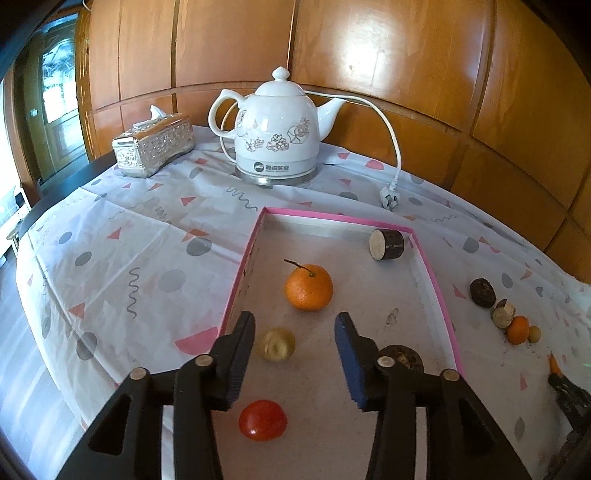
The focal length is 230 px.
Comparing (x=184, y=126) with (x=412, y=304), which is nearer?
(x=412, y=304)

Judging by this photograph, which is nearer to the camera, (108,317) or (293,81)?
(108,317)

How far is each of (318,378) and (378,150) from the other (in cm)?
43.3

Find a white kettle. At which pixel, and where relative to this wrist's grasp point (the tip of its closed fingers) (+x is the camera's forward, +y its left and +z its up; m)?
(277,129), offset (0.161, 0.022, 0.220)

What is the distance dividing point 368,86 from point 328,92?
0.276 feet

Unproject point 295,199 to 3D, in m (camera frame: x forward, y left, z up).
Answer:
(0.316, -0.004, 0.082)

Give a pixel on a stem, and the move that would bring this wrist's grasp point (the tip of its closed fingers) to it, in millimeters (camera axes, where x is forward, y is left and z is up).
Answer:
(312, 274), offset (49, -15, 21)

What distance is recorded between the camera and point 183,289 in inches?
7.88

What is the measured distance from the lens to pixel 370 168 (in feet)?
1.306

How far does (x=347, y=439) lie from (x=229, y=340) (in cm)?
11.6

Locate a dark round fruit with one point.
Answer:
(401, 355)

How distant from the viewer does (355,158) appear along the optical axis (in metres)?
0.403

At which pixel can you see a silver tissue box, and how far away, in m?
[153, 148], 0.355 m

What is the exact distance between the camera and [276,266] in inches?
8.90

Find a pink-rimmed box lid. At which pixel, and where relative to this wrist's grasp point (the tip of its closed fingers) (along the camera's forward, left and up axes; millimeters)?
(432, 282), offset (65, -140, 9)

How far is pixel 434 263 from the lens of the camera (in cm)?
25.5

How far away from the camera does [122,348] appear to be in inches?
5.69

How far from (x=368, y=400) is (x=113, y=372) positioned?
0.635 ft

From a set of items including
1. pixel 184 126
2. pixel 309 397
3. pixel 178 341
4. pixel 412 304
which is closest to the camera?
pixel 309 397

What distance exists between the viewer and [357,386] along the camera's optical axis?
0.069 metres

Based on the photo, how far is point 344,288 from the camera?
0.214 metres

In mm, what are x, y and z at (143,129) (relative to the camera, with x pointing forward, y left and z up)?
(328, 300, 258)

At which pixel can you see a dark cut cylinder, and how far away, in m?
[387,244], 0.221 m
